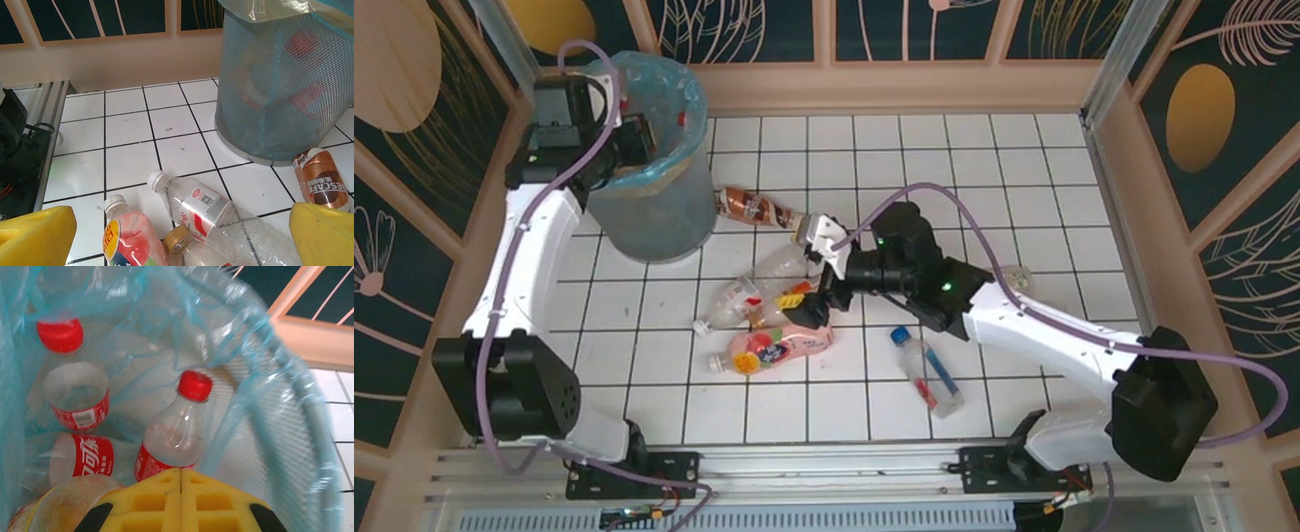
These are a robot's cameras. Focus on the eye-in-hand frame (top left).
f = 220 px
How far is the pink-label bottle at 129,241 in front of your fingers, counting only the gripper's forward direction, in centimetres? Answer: 10
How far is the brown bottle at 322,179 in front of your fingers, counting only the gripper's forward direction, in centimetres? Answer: 19
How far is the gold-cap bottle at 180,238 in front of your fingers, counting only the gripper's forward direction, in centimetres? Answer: 12
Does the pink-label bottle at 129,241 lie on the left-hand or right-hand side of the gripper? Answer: left
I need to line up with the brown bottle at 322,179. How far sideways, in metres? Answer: right: 0.21
